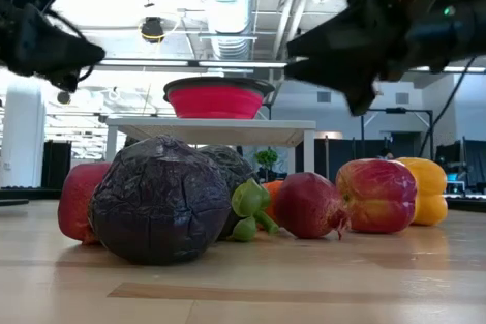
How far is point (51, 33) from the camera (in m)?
0.346
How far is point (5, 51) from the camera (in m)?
0.351
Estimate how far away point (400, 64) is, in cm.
29.1
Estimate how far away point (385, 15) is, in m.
0.253
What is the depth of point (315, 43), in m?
0.278
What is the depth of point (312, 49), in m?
0.277
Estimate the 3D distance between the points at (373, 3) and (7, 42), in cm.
34.5
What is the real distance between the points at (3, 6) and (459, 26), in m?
0.426
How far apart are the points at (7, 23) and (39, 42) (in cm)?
3.1
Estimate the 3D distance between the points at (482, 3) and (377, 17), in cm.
10.4
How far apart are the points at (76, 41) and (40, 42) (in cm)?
3.6
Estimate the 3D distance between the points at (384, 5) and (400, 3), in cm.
1.2
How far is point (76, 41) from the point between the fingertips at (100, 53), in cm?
2.6
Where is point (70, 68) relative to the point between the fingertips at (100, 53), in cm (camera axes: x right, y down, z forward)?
-3.8, 1.3, 1.3
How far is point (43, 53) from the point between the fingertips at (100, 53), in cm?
5.4
